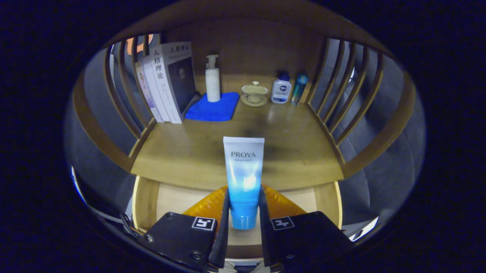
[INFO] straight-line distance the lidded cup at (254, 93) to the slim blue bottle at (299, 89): 0.170 meters
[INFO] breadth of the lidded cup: 0.074 meters
